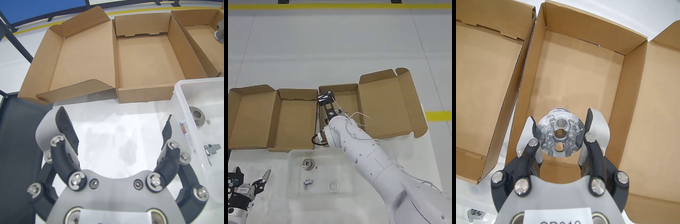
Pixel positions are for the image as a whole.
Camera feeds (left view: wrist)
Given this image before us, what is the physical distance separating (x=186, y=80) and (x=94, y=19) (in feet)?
1.15

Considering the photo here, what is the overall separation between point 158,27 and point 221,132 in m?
0.39

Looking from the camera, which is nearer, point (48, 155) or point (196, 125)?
point (48, 155)

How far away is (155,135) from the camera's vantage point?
254 mm

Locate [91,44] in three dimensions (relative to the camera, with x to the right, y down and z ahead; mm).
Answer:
(-67, -216, 329)

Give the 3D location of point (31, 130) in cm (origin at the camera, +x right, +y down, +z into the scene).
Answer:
(-34.9, 8.0, 44.0)

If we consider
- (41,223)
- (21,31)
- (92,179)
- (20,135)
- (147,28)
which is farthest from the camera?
(21,31)

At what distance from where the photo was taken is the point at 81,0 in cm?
126.6

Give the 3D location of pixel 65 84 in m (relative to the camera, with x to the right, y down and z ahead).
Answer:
(-0.136, -0.081, 0.305)

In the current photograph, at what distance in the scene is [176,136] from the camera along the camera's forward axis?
0.307ft

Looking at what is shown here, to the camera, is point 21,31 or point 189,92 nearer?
point 189,92

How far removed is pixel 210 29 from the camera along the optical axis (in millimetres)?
382

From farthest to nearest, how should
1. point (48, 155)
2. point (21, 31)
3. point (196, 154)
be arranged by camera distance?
point (21, 31)
point (196, 154)
point (48, 155)

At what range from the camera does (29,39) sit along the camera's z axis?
1.17 metres

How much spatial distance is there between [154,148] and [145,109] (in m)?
0.10

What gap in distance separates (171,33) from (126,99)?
30.2 centimetres

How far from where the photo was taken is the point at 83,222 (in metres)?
0.05

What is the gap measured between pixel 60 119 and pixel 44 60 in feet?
1.12

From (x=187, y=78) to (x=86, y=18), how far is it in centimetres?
37.3

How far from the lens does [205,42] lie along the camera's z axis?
35.9 centimetres

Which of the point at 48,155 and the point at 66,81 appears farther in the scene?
the point at 66,81

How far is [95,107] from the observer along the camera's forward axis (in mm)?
295

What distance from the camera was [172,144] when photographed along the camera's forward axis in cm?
8.4
